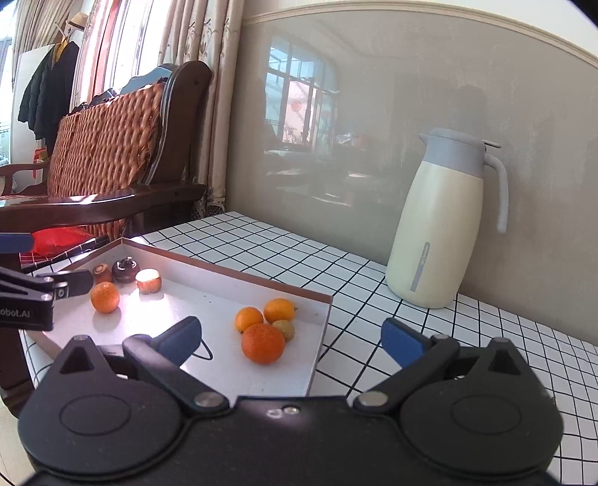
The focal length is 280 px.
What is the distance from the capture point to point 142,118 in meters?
0.614

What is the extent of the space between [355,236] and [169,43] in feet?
2.716

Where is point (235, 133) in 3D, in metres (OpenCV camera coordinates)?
(-0.154, -0.326, 0.695)

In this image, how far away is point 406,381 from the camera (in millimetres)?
63

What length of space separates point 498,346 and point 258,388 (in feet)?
0.709

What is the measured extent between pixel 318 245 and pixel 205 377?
396 mm

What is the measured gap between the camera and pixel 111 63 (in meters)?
1.309

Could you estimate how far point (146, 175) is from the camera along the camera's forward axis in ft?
2.026

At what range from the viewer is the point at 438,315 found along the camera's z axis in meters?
0.387

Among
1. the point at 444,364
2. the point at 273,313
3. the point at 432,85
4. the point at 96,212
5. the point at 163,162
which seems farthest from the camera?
the point at 163,162

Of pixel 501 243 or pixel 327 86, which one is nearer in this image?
pixel 501 243

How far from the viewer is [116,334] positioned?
10.26 inches

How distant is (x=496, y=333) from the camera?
1.145ft

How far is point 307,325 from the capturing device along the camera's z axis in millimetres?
334

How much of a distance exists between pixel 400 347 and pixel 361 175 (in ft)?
1.604

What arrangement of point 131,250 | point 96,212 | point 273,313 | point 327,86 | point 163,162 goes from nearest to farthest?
point 273,313 < point 131,250 < point 96,212 < point 327,86 < point 163,162

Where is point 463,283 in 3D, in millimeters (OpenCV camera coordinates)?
(337, 58, 475)

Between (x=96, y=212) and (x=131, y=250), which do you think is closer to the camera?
(x=131, y=250)

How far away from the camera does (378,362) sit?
29.1 cm

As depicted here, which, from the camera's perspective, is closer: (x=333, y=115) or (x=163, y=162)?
(x=333, y=115)

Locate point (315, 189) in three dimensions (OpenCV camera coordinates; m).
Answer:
(0.050, -0.146, 0.613)

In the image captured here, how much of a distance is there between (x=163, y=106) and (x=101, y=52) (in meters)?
1.603

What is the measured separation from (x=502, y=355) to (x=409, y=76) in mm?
543
